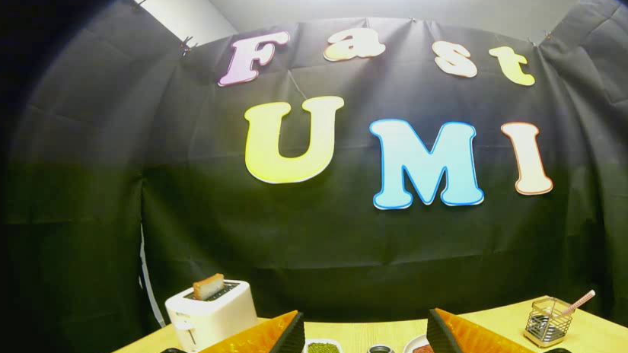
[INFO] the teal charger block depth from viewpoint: not in frame
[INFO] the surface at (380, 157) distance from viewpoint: 68 centimeters
